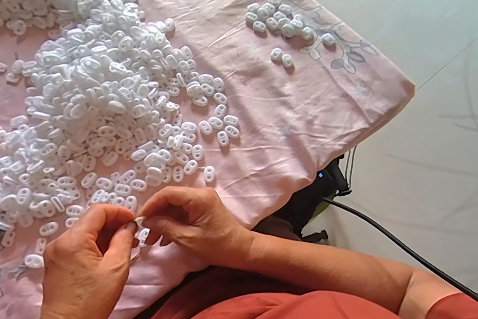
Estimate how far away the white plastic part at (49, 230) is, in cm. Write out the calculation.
Edge pixels: (39, 233), (58, 224)
Physical size ~ 2.7 cm
Size in pixels = sqrt((58 - 39)**2 + (233 - 224)**2) = 21 px
Focal length ~ 280 px
Distance = focal length * physical size / size in pixels = 280 * 2.7 / 21 = 36.0 cm
